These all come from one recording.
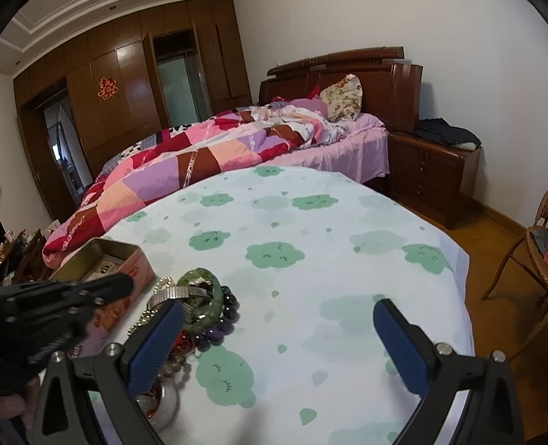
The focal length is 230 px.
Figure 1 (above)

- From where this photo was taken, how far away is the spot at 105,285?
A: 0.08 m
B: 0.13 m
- B
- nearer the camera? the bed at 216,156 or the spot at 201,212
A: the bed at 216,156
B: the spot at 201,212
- B
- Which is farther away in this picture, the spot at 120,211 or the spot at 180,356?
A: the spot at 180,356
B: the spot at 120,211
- B
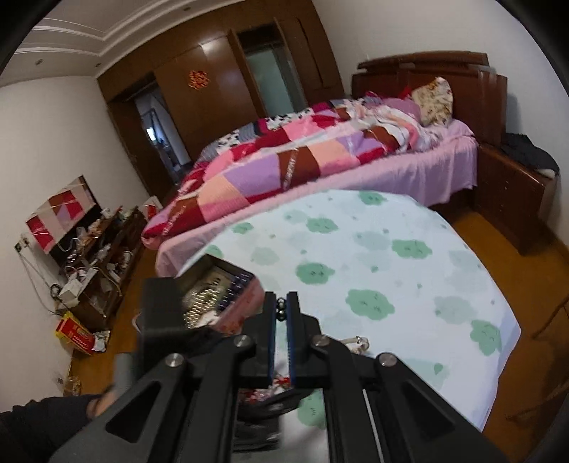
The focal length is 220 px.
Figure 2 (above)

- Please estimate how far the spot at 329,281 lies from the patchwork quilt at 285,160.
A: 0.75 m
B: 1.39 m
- A
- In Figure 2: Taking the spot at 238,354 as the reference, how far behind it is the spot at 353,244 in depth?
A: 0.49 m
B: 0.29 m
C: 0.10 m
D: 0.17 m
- B
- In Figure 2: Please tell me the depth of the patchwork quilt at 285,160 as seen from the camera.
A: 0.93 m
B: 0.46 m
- A
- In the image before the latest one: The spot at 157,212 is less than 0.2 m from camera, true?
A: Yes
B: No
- B
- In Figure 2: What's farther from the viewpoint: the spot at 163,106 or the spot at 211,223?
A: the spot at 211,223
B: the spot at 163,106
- B
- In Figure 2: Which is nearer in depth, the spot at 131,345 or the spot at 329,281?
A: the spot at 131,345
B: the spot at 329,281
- B
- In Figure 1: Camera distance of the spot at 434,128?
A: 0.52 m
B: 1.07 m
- B
